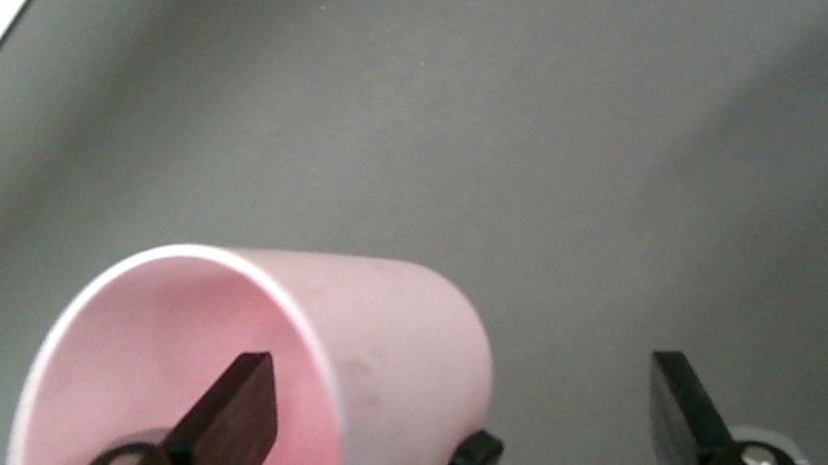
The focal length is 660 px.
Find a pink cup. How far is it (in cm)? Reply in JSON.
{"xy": [377, 345], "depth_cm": 12.1}
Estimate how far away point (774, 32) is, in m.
0.445
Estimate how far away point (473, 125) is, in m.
0.509
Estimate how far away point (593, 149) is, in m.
0.491
